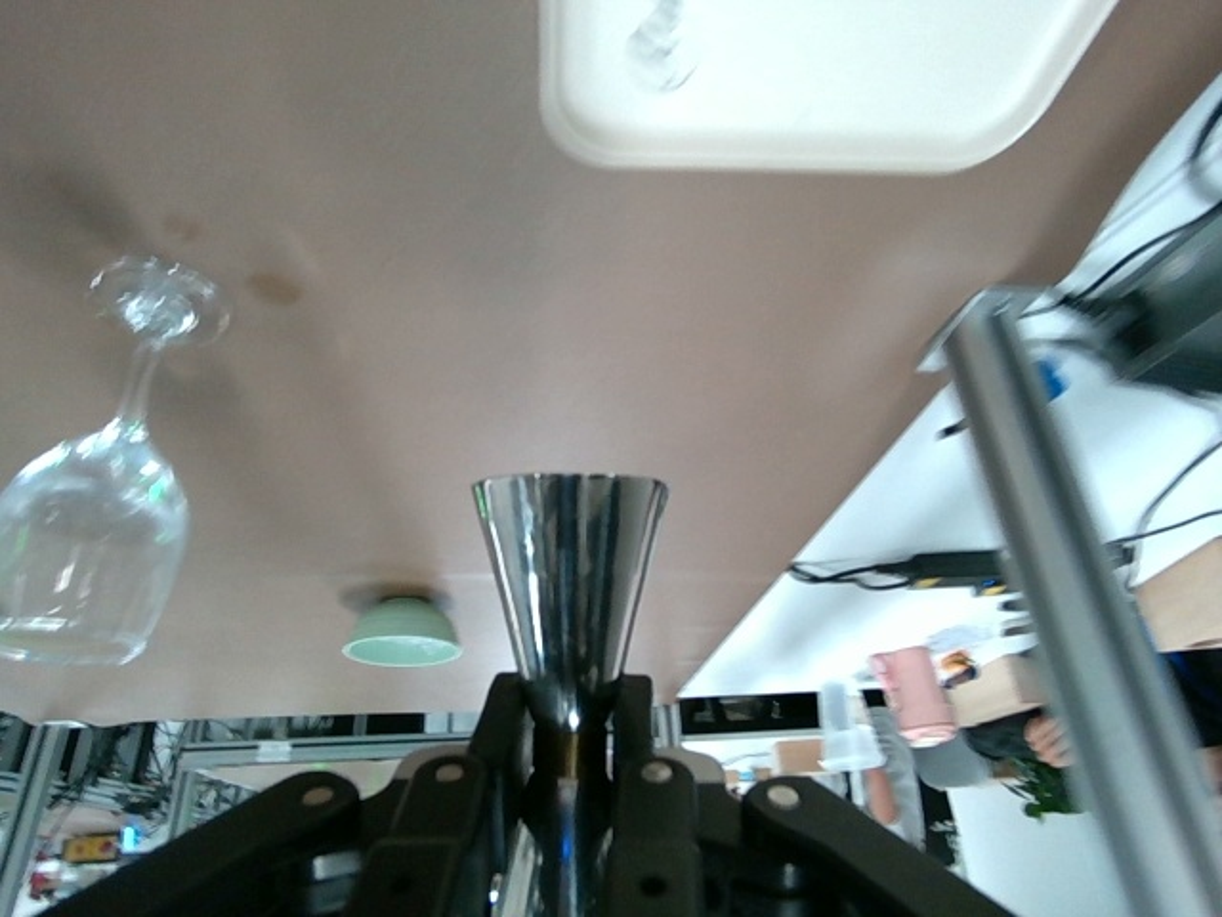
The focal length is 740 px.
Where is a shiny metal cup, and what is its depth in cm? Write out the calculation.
Position in the image: (569, 535)
Edges: (569, 474), (569, 730)
Apparent span = 730 - 474 = 256 px
True span ≈ 5.0 cm
Distance = focal length × true span / apparent span = 740 × 5.0 / 256 = 14.5 cm
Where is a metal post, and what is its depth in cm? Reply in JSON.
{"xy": [1138, 768], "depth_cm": 33.4}
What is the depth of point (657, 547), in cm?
79.0
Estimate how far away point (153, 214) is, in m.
0.36
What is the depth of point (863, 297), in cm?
44.8
